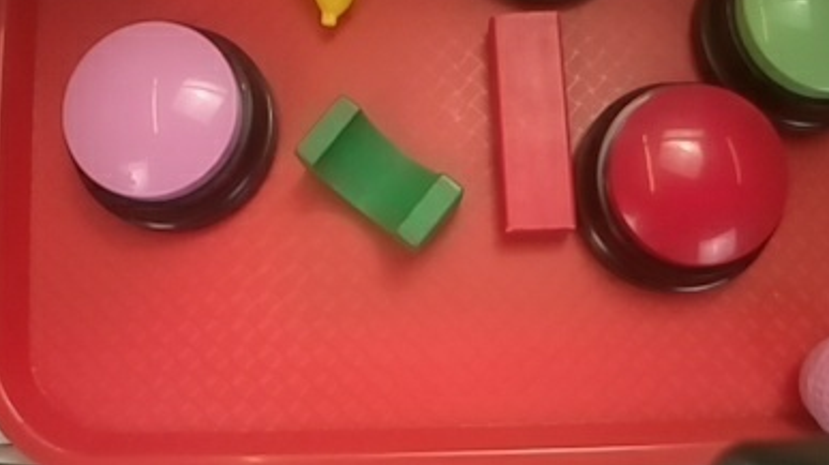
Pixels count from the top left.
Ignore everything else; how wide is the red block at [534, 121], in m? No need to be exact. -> Best guess: 0.03 m.
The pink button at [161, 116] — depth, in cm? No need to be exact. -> Depth: 26 cm.
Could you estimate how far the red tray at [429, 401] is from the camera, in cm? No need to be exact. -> 29 cm or so.
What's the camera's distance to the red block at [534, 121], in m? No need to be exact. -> 0.28 m, roughly.
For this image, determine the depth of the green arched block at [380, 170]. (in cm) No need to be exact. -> It's roughly 28 cm from the lens.
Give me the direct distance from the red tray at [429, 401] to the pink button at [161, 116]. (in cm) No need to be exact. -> approx 15 cm
